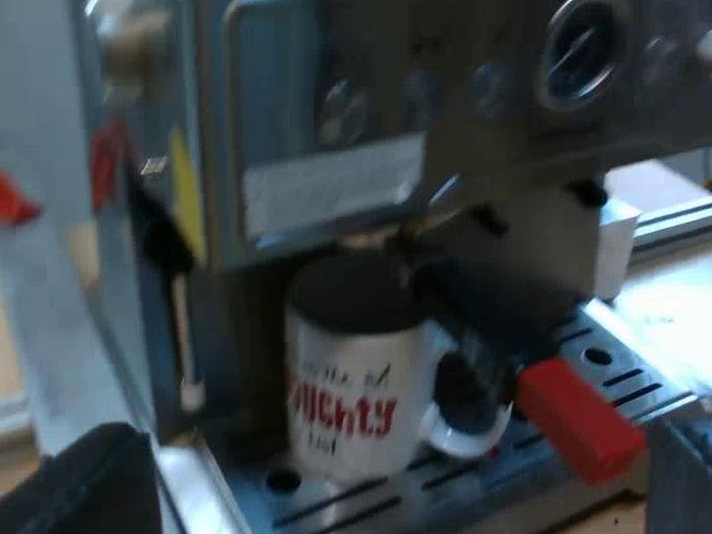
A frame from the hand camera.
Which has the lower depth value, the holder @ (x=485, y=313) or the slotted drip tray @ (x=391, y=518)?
Going with the holder.
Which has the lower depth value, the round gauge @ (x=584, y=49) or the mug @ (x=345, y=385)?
Going with the round gauge.
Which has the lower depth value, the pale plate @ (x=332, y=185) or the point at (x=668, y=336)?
Going with the pale plate @ (x=332, y=185).
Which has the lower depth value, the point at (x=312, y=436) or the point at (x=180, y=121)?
Going with the point at (x=180, y=121).
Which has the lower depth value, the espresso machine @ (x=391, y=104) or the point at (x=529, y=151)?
Going with the espresso machine @ (x=391, y=104).
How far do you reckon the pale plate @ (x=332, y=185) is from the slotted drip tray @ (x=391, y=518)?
Roughly 19.4 centimeters in a straight line.
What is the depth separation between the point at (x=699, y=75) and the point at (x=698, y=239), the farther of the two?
The point at (x=698, y=239) sits 39.4 centimeters further back.
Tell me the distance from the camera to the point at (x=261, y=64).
25.2 centimeters.
